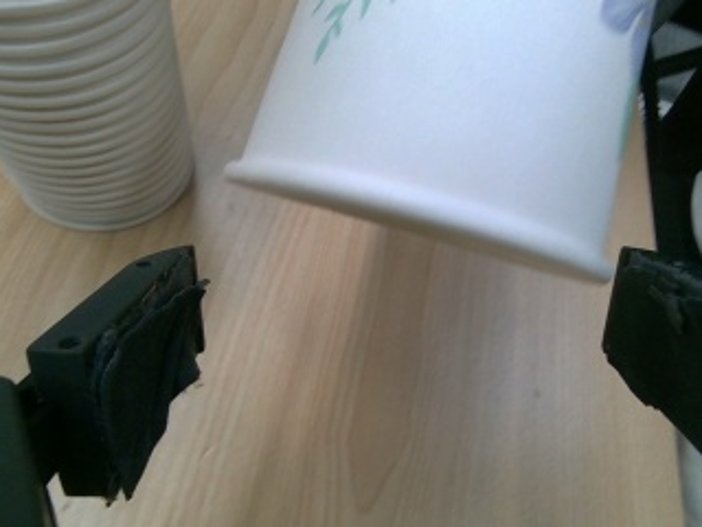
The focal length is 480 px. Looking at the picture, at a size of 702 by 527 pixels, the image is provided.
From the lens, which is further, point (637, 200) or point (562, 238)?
point (637, 200)

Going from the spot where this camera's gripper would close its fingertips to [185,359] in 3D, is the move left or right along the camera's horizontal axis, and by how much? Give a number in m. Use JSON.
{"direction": "left", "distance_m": 0.041}

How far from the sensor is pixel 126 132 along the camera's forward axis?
0.155 metres

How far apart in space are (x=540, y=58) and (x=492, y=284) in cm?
16.2

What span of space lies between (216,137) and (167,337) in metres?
0.163

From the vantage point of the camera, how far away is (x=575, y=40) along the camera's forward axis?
0.211 feet

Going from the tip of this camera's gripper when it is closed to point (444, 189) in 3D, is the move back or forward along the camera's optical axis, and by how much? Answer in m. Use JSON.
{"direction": "back", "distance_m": 0.051}

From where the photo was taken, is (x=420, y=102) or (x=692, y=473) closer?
(x=420, y=102)

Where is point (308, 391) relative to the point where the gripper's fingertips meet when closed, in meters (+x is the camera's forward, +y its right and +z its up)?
(0.069, -0.027, -0.047)

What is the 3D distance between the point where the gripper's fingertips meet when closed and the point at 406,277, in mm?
99

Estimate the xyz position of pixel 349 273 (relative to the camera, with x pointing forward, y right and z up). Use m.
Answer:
(0.206, 0.000, -0.004)

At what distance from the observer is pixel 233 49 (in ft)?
0.825

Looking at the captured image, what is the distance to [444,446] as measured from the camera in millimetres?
180

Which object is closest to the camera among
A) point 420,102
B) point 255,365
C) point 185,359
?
point 420,102

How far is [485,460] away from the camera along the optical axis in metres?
0.181

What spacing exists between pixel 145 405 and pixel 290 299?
0.120 m

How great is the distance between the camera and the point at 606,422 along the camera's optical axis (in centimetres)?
19.6

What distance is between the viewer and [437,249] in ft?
0.718

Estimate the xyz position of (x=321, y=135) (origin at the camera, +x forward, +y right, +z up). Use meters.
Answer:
(0.065, -0.004, 0.017)

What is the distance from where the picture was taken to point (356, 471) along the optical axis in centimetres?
17.1

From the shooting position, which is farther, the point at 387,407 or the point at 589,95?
the point at 387,407

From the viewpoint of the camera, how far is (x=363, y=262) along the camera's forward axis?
20.9 cm

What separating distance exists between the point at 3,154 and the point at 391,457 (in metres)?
0.170

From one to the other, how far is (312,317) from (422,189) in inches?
5.49

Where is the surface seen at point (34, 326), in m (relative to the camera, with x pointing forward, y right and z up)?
(0.173, -0.115, -0.023)

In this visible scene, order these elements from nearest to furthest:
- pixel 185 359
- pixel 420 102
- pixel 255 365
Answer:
pixel 420 102
pixel 185 359
pixel 255 365

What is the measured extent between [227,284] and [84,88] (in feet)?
0.284
